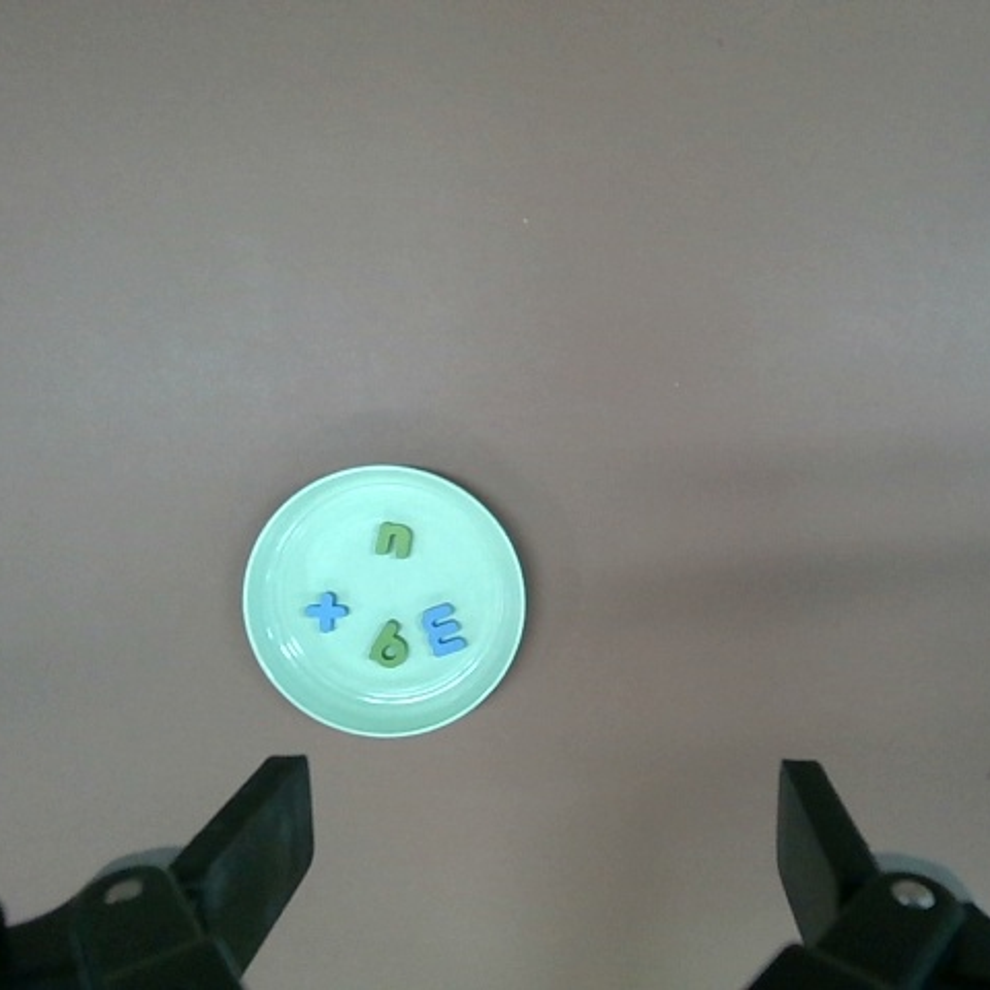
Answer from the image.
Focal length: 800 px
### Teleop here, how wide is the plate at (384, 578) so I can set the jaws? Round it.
20 centimetres

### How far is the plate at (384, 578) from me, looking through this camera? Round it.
59 centimetres

